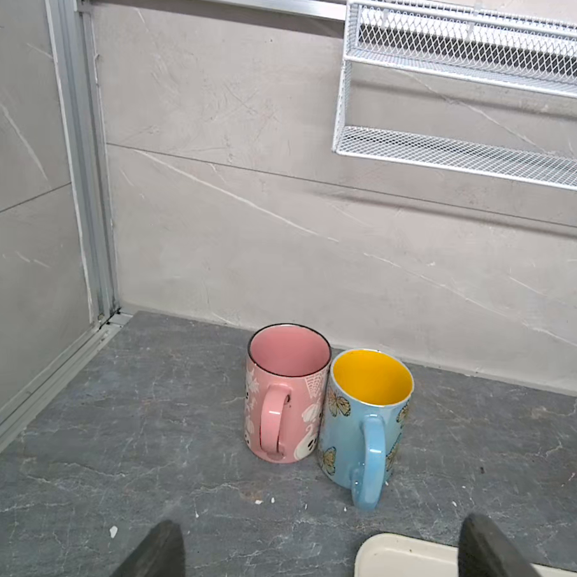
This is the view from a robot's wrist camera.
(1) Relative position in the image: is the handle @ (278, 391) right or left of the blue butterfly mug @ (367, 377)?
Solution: left
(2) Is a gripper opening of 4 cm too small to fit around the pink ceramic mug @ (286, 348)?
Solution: yep
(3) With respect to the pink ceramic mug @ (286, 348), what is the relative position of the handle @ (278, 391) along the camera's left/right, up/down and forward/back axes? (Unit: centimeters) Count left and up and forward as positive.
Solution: +0.1, -2.9, -8.3
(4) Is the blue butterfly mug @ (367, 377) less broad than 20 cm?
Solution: yep
